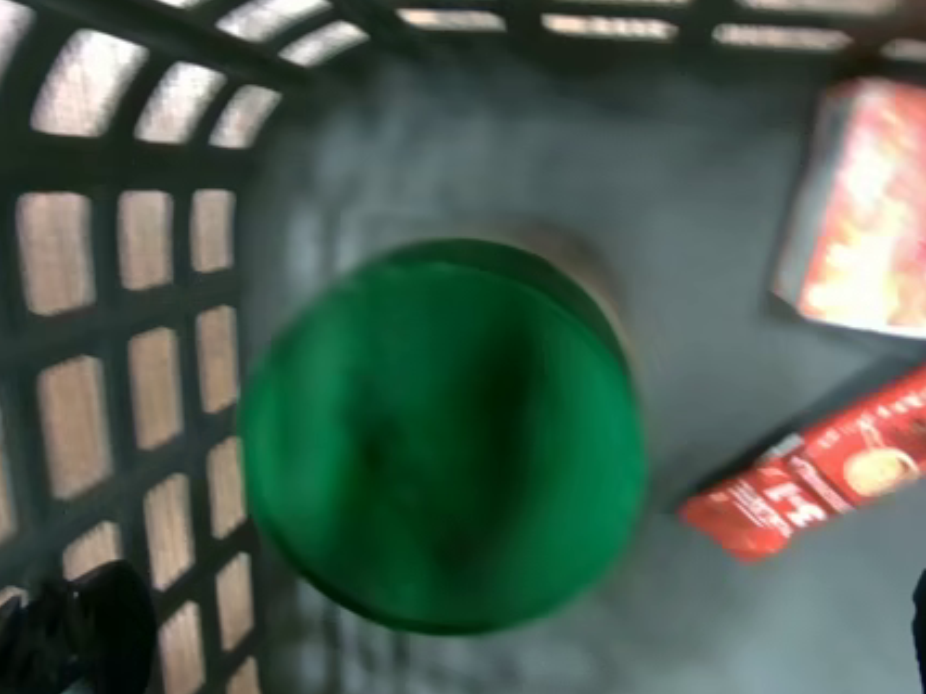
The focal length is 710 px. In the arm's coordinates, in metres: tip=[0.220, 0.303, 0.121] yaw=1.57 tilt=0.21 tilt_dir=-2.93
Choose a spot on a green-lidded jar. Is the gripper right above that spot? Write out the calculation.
Green-lidded jar: pixel (441, 417)
Where the gripper would land: (550, 521)
Error right in the picture ≈ -0.018 m
Error up in the picture ≈ 0.017 m
Picture right, in the arm's axes = (cos(yaw), sin(yaw)) = (cos(1.57), sin(1.57)) = (0.001, 1.000)
Picture up, in the arm's axes = (-sin(yaw), cos(yaw)) = (-1.000, 0.001)
Move = error right * picture right + error up * picture up = -0.018 * (0.001, 1.000) + 0.017 * (-1.000, 0.001) = (-0.017, -0.018) m
Goal = tip + move = (0.220, 0.303) + (-0.017, -0.018) = (0.203, 0.285) m
Length of the move = sqrt((-0.017)^2 + (-0.018)^2) = 0.025 m
Lined up (within 0.02 m)? 0.025 >= 0.02, so no
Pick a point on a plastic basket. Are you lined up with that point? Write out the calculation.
Plastic basket: pixel (161, 133)
Where the gripper would land: (550, 521)
Error right in the picture ≈ -0.084 m
Error up in the picture ≈ 0.063 m
Picture right, in the arm's axes = (cos(yaw), sin(yaw)) = (cos(1.57), sin(1.57)) = (0.001, 1.000)
Picture up, in the arm's axes = (-sin(yaw), cos(yaw)) = (-1.000, 0.001)
Move = error right * picture right + error up * picture up = -0.084 * (0.001, 1.000) + 0.063 * (-1.000, 0.001) = (-0.063, -0.084) m
Goal = tip + move = (0.220, 0.303) + (-0.063, -0.084) = (0.157, 0.219) m
Length of the move = sqrt((-0.063)^2 + (-0.084)^2) = 0.105 m
Lined up (within 0.02 m)? 0.105 >= 0.02, so no
